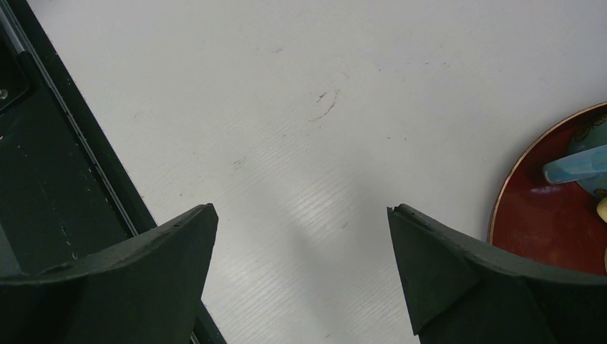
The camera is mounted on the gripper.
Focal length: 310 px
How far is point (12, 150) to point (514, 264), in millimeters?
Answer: 520 mm.
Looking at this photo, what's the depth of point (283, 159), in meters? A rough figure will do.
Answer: 0.33 m.
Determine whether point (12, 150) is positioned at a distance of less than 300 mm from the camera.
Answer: No.
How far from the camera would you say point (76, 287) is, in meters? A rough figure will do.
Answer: 0.06 m.
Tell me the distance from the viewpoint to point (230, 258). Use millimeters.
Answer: 325 mm.
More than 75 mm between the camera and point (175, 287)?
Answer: Yes.
